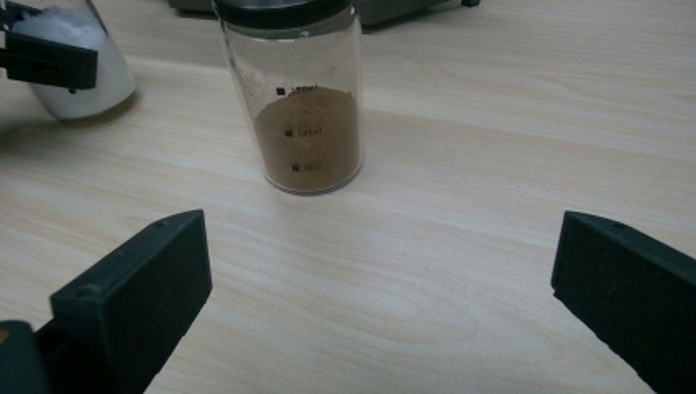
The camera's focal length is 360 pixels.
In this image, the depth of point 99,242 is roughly 7.3in.
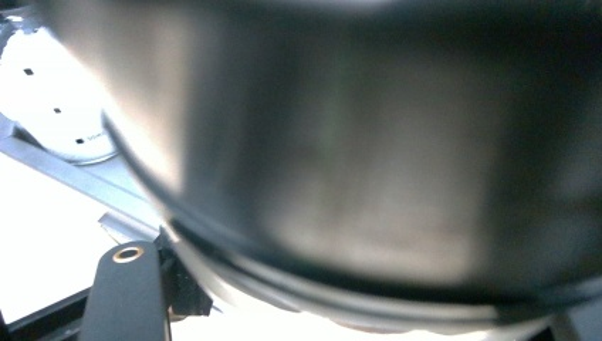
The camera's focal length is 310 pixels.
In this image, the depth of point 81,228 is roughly 11.8in.
